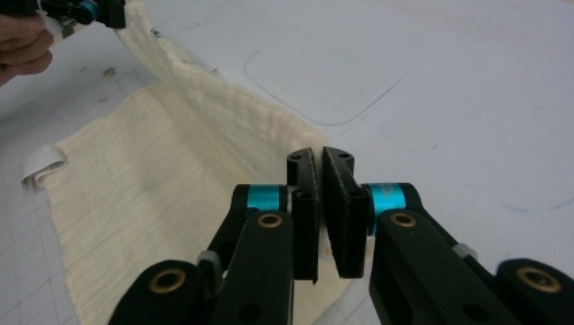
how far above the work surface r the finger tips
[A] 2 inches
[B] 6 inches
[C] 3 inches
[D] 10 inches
C
